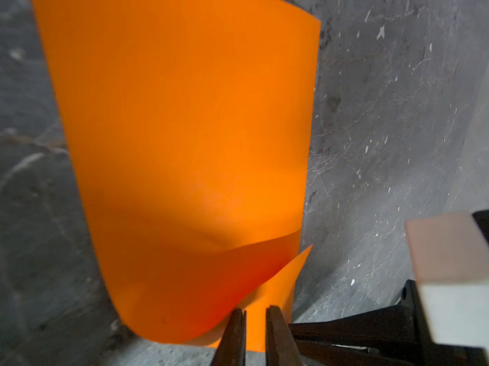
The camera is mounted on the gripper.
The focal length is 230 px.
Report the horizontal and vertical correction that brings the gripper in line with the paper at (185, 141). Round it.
1 inch left / 3 inches up.
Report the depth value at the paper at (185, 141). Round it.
About 3 inches.
